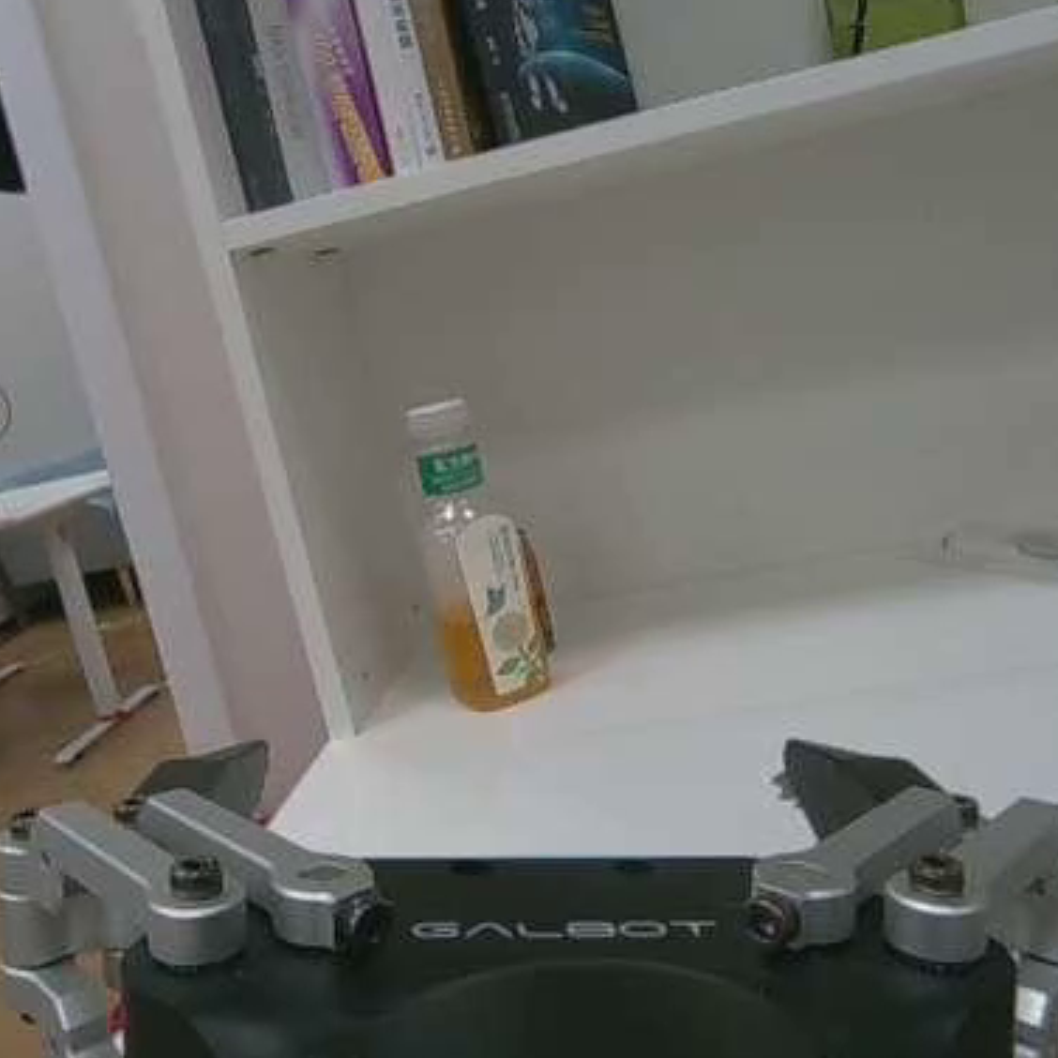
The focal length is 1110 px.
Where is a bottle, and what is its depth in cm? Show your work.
Pixel: (476, 555)
Opposite edges: (447, 400), (508, 704)
Size in the image = √((508 − 447)² + (704 − 400)²) = 310 px
Real size ≈ 19.7 cm
Distance from the camera = focal length × real size ÷ size in the image = 1110 × 19.7 ÷ 310 = 70.5 cm
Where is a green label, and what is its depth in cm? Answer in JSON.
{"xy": [445, 471], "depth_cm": 69.7}
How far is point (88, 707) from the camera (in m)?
3.475
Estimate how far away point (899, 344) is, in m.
0.831
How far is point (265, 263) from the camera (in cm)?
72.2
